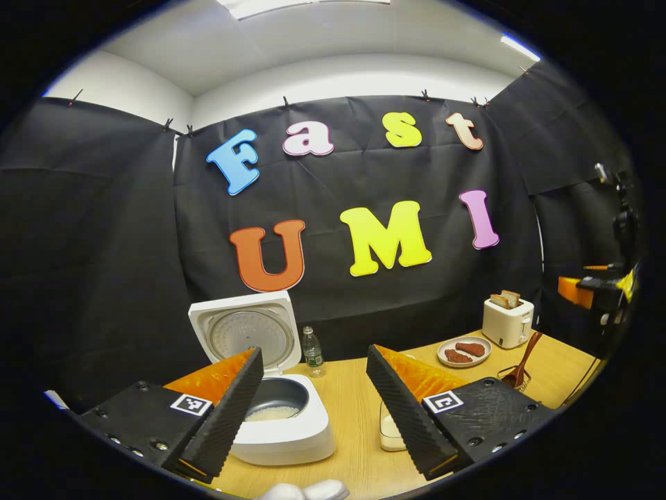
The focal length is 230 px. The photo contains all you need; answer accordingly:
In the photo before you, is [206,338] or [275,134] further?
[275,134]

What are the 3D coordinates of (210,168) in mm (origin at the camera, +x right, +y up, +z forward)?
(-554, 428, 838)

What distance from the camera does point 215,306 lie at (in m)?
0.385

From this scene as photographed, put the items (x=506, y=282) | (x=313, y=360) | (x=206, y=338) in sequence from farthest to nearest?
(x=506, y=282) > (x=313, y=360) > (x=206, y=338)

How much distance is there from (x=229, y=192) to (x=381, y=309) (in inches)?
32.16

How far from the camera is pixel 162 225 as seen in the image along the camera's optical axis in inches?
27.89

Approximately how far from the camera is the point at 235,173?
84.4 centimetres

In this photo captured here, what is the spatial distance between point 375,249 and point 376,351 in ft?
2.289

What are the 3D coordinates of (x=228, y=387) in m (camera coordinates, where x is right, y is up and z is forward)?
(-0.051, -0.079, 0.081)

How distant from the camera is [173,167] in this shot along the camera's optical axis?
0.802 m

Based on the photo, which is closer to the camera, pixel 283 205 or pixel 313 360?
pixel 313 360

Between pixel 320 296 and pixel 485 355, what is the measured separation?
62.6 cm

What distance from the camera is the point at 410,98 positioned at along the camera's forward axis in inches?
31.63

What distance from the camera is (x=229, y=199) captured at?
0.836 meters

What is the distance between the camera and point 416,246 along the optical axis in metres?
0.810

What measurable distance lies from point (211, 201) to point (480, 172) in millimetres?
1181

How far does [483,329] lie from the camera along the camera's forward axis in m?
0.627
